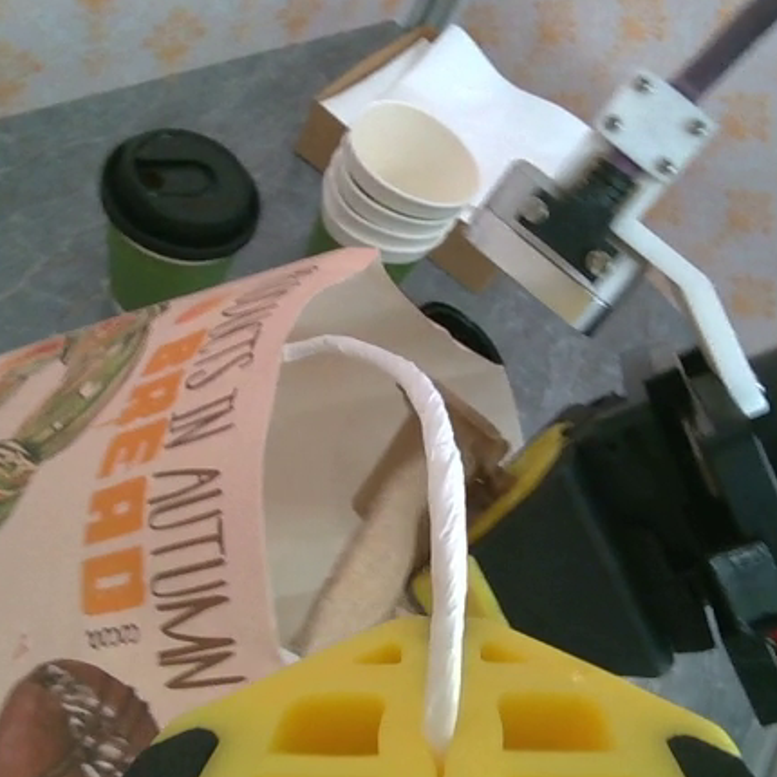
### I'm curious how wide the round black lid near 179,194 is. I need it in centimetres. Return JSON.
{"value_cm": 8.5}

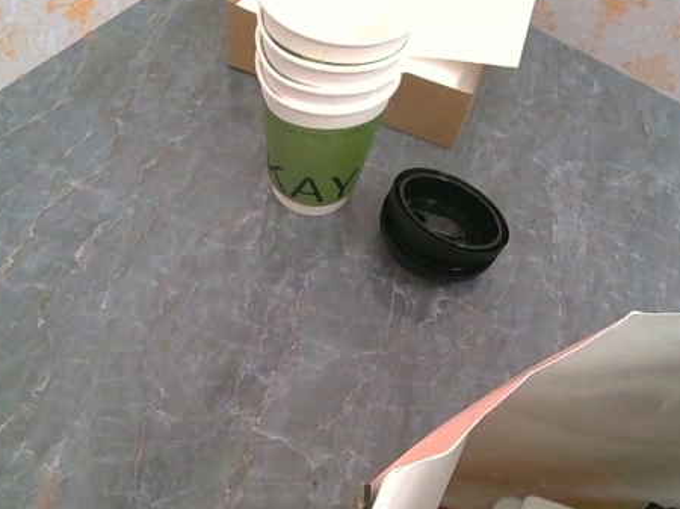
### I'm curious how wide the black lid is. I need it in centimetres. Return JSON.
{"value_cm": 8.5}

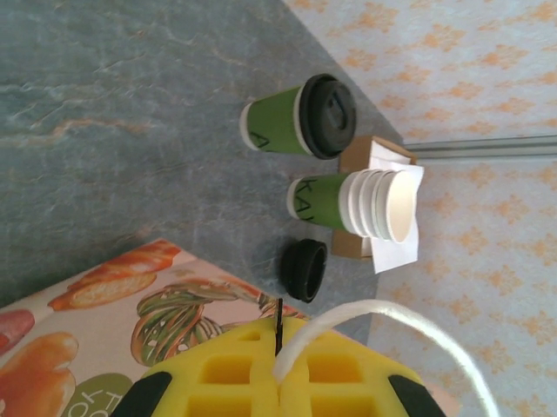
### I'm curious how wide the mint cup near 308,119 is. I need it in centimetres. Return JSON.
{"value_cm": 7.4}

